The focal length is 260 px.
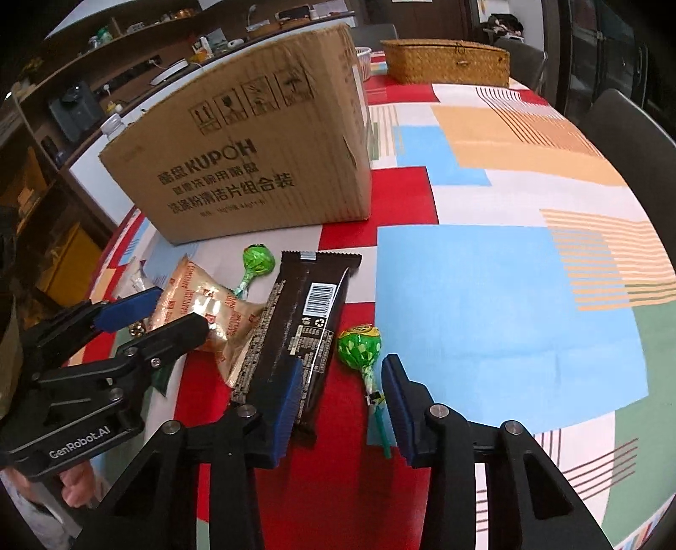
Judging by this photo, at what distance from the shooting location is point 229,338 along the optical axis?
146 millimetres

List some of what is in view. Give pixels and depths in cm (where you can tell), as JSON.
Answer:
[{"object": "cardboard box", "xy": [254, 144], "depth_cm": 14.3}, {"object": "green lollipop", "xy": [361, 345], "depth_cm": 13.3}, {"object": "wicker basket", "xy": [448, 59]}, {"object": "patterned tablecloth", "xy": [507, 275], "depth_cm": 15.5}, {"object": "gold biscuit packet", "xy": [199, 305], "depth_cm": 14.4}, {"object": "black bar wrapper", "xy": [304, 322], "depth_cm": 15.6}]

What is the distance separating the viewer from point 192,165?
157 millimetres

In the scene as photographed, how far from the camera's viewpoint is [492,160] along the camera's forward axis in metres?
0.218

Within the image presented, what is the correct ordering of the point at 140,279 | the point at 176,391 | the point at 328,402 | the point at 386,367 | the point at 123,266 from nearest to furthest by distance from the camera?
the point at 386,367 < the point at 328,402 < the point at 176,391 < the point at 140,279 < the point at 123,266

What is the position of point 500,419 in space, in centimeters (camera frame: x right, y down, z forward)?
(8.8, 7.1, 11.3)

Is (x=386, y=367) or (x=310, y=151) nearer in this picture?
(x=386, y=367)

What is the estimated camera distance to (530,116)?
26.0cm

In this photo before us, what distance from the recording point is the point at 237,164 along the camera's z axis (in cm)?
15.8

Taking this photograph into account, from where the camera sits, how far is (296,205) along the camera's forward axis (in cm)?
19.3

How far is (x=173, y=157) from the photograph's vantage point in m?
0.149

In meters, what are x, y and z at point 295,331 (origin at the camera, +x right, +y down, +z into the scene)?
(-0.028, 0.024, 0.155)

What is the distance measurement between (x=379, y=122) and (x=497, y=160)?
0.169 metres

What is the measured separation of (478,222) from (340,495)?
212 mm

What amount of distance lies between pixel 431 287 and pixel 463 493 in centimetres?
13.5

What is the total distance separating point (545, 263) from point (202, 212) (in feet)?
0.951

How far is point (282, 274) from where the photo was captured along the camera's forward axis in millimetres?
182

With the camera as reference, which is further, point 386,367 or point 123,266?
point 123,266
